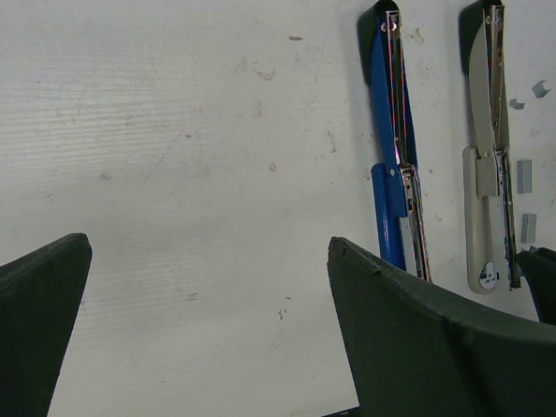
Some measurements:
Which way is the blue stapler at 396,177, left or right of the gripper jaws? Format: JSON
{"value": "right"}
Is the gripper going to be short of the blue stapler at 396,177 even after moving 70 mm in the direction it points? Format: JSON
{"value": true}
